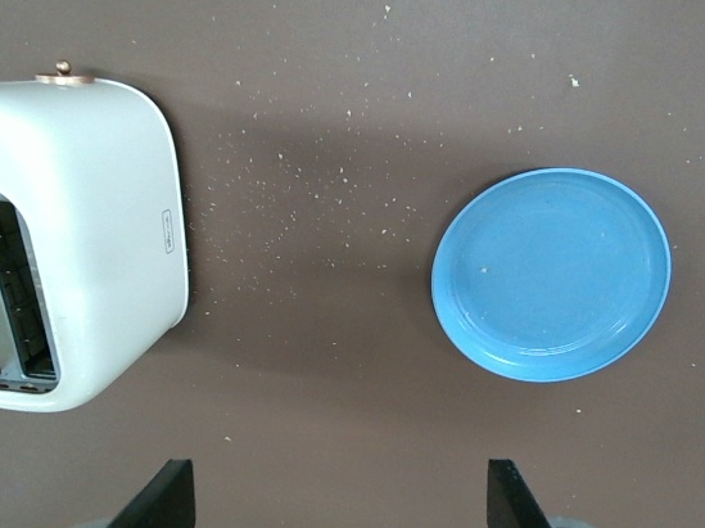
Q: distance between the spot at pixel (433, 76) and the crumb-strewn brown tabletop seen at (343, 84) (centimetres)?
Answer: Straight line: 7.2 cm.
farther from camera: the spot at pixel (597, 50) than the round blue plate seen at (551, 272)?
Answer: no
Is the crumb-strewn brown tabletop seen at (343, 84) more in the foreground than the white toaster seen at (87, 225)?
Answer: no
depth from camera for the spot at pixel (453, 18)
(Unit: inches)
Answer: Looks like 14.9 in.
